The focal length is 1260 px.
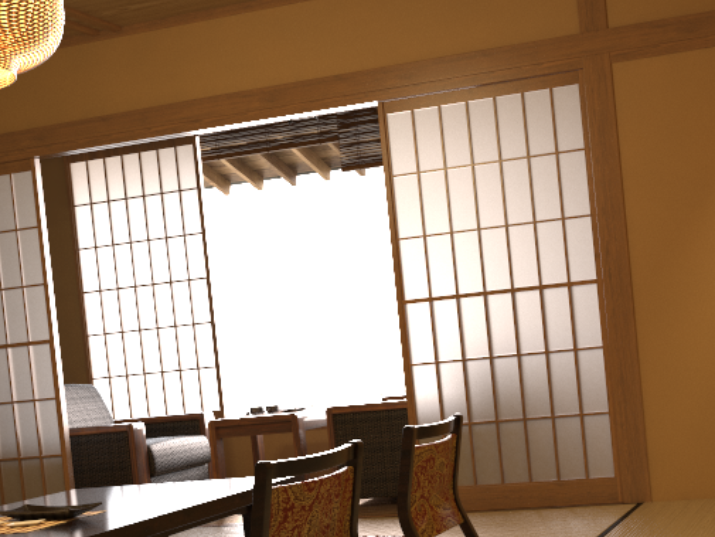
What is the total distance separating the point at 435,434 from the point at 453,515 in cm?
33

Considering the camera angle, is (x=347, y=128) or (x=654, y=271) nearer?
(x=654, y=271)

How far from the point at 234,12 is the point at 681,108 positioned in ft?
7.27

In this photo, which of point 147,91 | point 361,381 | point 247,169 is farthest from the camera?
point 361,381

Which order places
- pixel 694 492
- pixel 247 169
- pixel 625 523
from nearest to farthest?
pixel 625 523, pixel 694 492, pixel 247 169

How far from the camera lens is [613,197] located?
18.0ft

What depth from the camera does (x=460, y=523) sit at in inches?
160

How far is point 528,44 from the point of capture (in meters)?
5.66

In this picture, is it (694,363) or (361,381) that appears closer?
(694,363)

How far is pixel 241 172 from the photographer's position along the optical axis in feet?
31.9

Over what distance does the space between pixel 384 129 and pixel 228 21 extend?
0.96 metres

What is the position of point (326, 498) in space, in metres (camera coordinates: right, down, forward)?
(-0.08, 0.57, 3.11)

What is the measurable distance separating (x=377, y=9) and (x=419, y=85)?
42 centimetres

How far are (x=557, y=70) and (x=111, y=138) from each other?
90.3 inches

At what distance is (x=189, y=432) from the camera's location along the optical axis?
7566 millimetres

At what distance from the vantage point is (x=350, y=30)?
6021 millimetres

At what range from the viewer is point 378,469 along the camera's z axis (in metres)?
6.28

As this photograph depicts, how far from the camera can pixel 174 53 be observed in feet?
20.9

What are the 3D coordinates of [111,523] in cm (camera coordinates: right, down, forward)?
(-71, 73, 365)

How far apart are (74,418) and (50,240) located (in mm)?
1703

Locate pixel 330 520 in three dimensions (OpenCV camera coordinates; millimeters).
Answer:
(-69, 634, 3143)

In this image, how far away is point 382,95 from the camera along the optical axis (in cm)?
594

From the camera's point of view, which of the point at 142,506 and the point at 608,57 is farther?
the point at 608,57
